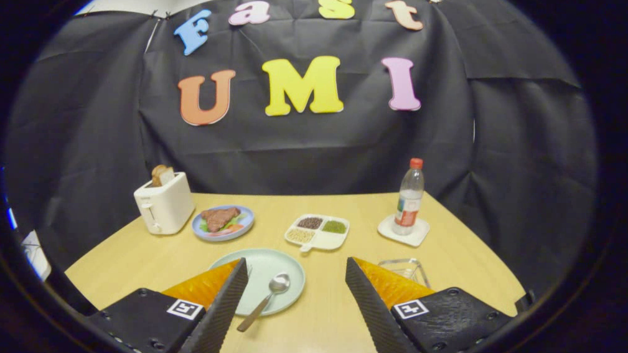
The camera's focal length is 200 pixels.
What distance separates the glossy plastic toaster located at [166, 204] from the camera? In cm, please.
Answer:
45.5 cm
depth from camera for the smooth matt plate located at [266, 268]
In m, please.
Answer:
0.380 m
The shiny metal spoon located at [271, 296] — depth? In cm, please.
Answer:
29.9 cm
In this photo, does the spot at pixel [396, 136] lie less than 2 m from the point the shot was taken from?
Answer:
yes
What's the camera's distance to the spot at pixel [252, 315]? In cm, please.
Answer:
23.0 cm
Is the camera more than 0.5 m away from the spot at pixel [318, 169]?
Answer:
yes
